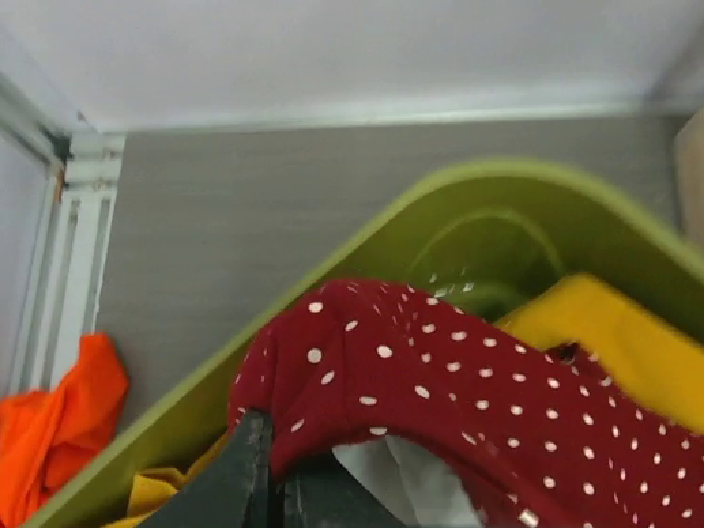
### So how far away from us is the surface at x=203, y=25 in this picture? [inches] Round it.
~16 in

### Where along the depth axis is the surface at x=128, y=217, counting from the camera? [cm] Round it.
~47 cm

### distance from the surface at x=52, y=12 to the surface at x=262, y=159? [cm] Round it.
~18 cm

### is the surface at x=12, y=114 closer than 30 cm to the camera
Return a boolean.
false

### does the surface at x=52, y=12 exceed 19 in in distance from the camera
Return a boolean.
false

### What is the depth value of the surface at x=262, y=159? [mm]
~469 mm

